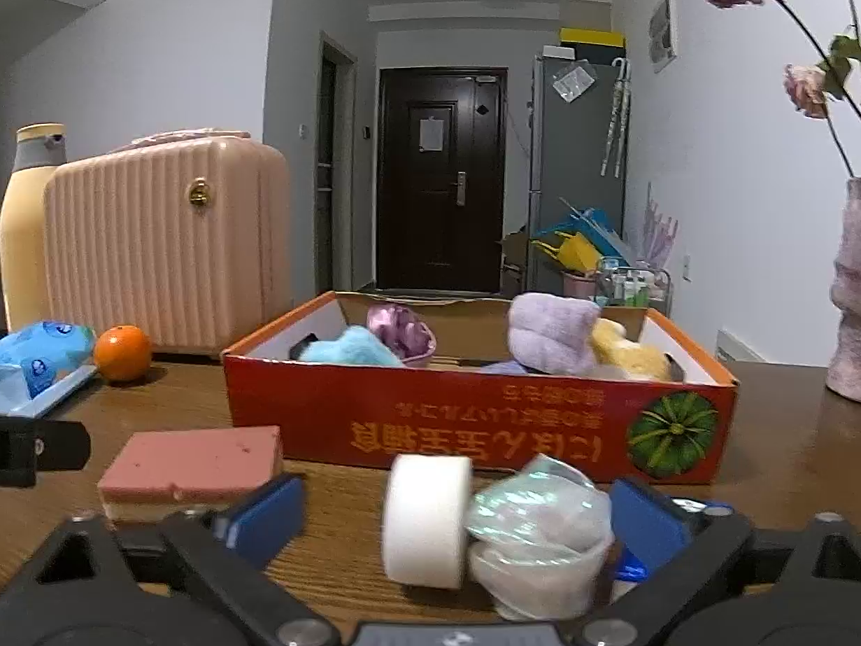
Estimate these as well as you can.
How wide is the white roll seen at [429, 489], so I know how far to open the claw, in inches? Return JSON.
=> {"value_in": 1.4}
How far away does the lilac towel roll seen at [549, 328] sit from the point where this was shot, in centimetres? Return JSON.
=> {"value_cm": 34.7}
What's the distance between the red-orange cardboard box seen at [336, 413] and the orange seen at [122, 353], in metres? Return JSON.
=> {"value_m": 0.284}
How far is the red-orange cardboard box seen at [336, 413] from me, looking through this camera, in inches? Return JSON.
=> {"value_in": 12.5}
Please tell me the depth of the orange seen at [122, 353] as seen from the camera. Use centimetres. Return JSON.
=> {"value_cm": 43.6}
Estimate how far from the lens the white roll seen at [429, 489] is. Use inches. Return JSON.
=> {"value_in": 8.5}
